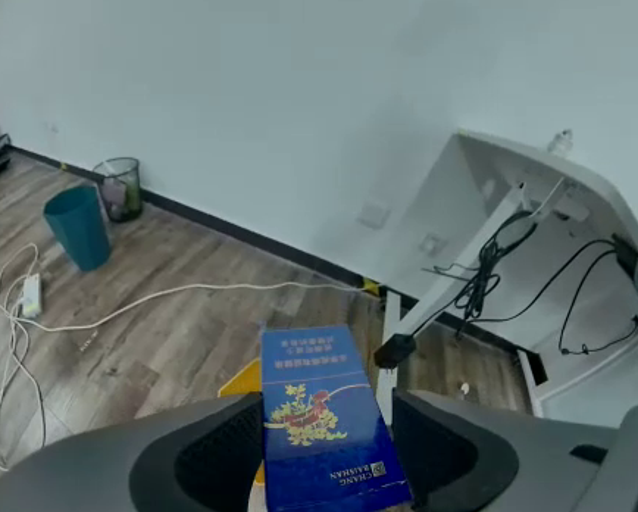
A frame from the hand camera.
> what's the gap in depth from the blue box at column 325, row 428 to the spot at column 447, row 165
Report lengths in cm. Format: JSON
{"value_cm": 59.7}
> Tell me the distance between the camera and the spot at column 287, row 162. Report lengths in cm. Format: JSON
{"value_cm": 83.0}
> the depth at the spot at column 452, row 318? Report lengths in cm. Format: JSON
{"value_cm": 102.2}
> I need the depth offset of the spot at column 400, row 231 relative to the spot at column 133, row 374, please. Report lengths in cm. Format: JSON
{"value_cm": 34.0}
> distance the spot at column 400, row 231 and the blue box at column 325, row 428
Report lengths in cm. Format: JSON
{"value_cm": 86.5}
